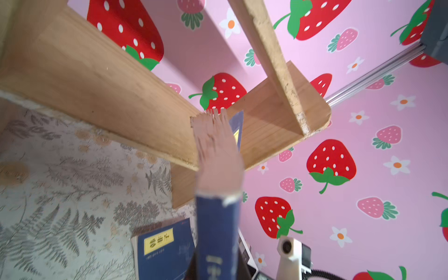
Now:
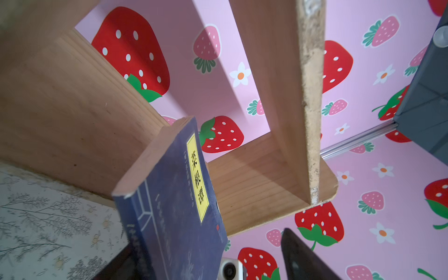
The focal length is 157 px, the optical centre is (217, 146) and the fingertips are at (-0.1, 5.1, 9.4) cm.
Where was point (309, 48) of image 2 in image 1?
out of view
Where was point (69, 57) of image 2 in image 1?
[69, 31]
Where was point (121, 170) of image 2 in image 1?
[130, 119]
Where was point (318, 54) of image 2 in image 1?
out of view
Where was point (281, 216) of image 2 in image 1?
[278, 151]
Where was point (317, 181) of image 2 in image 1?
[299, 105]
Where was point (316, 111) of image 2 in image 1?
[265, 23]
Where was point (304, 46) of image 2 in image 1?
out of view
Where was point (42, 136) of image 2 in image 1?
[65, 90]
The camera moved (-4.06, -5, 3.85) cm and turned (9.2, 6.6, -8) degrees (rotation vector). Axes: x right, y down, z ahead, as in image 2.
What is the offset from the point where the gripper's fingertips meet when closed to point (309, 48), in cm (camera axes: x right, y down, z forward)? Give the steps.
Same point in image 1: out of view, so can't triangulate
Depth by eye: about 9.1 cm
Right of the camera: about 5.4 cm
Down from the camera: about -5.4 cm
From the fingertips = (right, down, depth) - fingertips = (5.4, -5.4, 9.1) - (-0.1, 5.1, 9.4) = (5.5, -10.5, -0.3) cm
Between the fingers? no
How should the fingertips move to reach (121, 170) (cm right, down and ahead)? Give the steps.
Same point in image 1: (130, 119)
Lens distortion: small
With the camera's turn undone = (130, 119) rotated by (-9.2, -6.6, 8) degrees = (110, 130)
Disparity in y = 130 - 170 = -40 px
Pixels from centre = 130 - 146 = -16 px
Depth = (focal length * move down - pixels from centre * move ahead) / disparity = (157 * (-5) - (-16) * 3.85) / (-40) = (-785 - (-61.6)) / (-40) = -723.4 / (-40) = 18.1 cm
Right of the camera: about -11.0 cm
Down from the camera: about 2.6 cm
From the fingertips = (right, down, depth) - fingertips = (-11.0, 2.6, 18.1) - (-0.1, 5.1, 9.4) = (-10.9, -2.5, 8.7) cm
Between the fingers? no
